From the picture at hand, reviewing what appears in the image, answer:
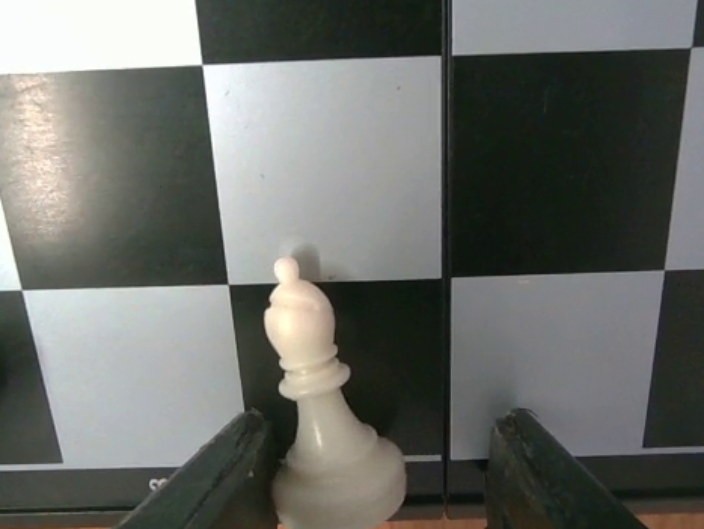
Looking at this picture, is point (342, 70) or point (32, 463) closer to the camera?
point (342, 70)

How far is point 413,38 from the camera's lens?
0.246 ft

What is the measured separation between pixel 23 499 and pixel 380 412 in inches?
2.53

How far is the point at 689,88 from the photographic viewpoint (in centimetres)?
7.6

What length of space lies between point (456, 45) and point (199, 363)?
0.06m

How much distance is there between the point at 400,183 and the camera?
8.2cm

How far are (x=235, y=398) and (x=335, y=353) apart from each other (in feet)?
0.06

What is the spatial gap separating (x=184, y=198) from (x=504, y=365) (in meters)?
0.05

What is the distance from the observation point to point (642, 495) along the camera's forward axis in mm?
100

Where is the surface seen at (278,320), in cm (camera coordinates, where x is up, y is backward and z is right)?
(-0.8, -8.4, -1.0)

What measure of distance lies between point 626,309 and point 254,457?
0.06m

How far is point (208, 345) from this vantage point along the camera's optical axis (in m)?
0.09

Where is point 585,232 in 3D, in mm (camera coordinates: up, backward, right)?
(5, -84, 34)

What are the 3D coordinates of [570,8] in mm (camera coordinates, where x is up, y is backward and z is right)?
(33, -73, 28)

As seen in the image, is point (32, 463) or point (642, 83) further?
point (32, 463)

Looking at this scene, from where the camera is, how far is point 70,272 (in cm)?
8.9

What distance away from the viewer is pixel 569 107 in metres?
0.08

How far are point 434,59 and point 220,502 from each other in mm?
59

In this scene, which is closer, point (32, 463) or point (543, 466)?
point (543, 466)

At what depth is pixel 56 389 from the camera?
97 millimetres

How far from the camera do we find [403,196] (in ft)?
0.27
